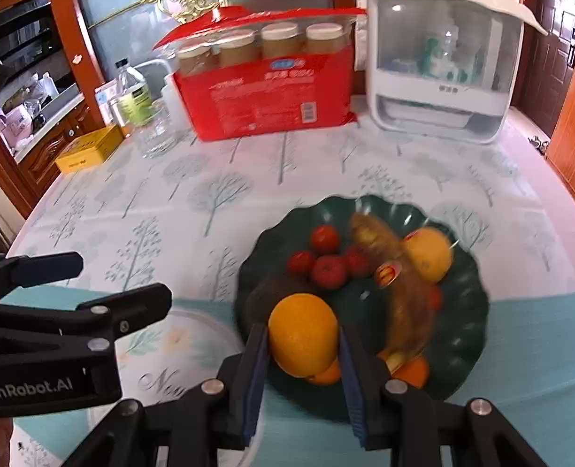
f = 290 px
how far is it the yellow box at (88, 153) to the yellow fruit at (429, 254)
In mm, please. 695 millimetres
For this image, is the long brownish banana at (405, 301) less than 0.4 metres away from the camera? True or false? True
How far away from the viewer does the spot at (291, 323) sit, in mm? 112 millimetres
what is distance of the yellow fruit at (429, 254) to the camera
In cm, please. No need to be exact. 23 centimetres
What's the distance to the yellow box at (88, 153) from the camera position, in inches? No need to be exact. 21 inches
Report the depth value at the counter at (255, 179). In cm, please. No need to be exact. 41 centimetres
